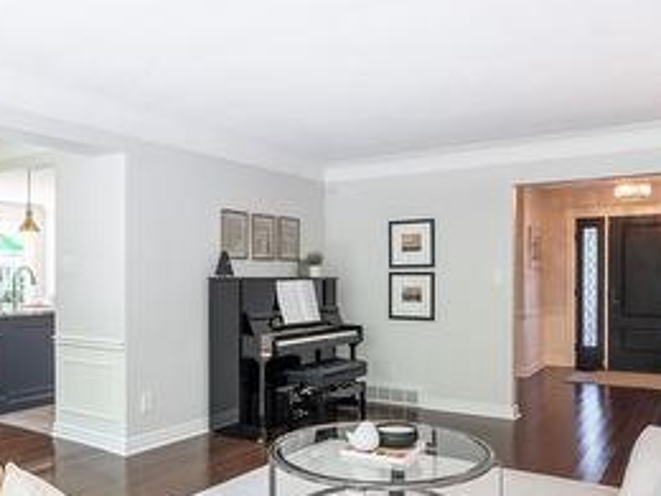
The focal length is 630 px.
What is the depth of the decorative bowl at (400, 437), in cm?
285.0
